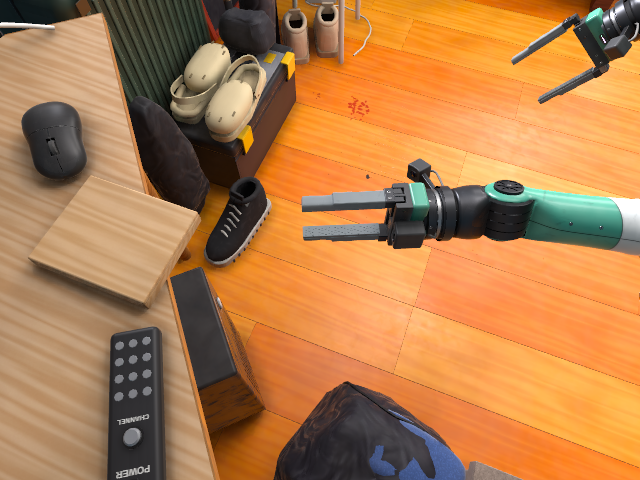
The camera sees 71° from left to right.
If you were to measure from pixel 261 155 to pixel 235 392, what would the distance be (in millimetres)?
791

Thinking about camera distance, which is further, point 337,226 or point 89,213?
point 337,226

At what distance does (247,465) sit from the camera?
1003 mm

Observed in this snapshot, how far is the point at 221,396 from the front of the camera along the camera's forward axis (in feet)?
2.52

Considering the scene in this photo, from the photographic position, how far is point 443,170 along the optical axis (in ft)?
4.55

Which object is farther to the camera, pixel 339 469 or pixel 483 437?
pixel 483 437

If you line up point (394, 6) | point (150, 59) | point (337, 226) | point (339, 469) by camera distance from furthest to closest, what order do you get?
point (394, 6)
point (150, 59)
point (339, 469)
point (337, 226)

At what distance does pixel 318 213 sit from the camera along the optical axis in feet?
4.31

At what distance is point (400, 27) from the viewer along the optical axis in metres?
1.70

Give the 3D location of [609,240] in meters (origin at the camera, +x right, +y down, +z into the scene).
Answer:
(0.335, 0.001, 0.518)

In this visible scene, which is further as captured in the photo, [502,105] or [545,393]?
[502,105]

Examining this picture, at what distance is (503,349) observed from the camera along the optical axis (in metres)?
1.13

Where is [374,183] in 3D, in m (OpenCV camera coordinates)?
(0.166, -0.172, 1.364)

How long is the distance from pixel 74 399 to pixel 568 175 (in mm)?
1429

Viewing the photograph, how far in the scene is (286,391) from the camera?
1.08 meters

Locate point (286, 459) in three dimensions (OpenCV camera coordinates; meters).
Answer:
(-0.052, 0.343, 0.699)

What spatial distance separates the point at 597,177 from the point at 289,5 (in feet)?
4.18

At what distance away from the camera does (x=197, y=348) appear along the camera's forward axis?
2.316 feet

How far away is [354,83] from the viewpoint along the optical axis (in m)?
1.56

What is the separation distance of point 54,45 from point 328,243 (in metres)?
0.81

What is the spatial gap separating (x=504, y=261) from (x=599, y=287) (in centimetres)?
25.3

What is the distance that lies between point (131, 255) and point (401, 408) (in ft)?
1.59

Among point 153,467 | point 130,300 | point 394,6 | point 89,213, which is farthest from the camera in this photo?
point 394,6
